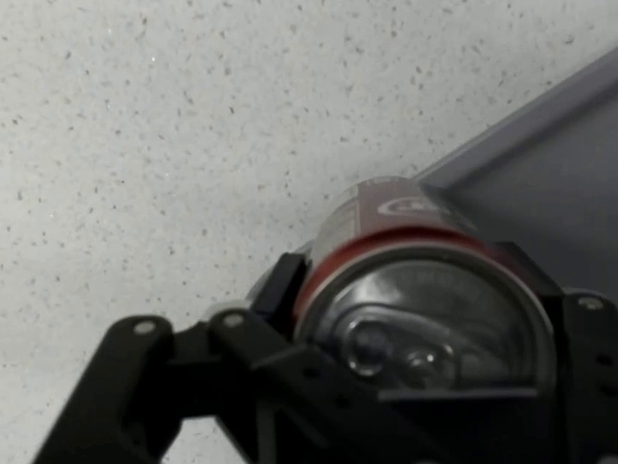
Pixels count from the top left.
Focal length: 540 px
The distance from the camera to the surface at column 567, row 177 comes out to 22.0 cm.
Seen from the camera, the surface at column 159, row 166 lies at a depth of 24.2 cm.
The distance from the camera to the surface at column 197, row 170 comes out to 24.0 cm.
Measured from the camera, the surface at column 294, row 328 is 12.5 cm away.
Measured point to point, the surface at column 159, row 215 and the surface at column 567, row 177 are 17.7 cm apart.
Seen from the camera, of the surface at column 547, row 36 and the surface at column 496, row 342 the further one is the surface at column 547, row 36.
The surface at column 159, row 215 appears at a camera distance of 24.9 cm.
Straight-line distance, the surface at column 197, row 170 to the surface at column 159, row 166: 1.7 cm.
